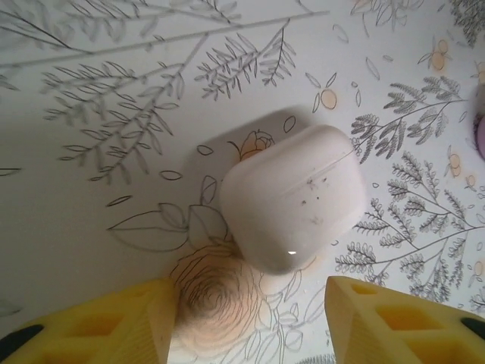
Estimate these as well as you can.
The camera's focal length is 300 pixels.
[request] From this photo, how wide is the white case near (292, 201)? I need it in millimeters.
[reply] Looks like 55 mm.
[request] I'm wondering how far the table near (91, 189) is from the white case near (292, 201). I need it in millimeters.
[reply] About 65 mm.
[request] I'd like the distance from the camera to the white case near (292, 201). I need it in millimeters.
[reply] Roughly 100 mm.
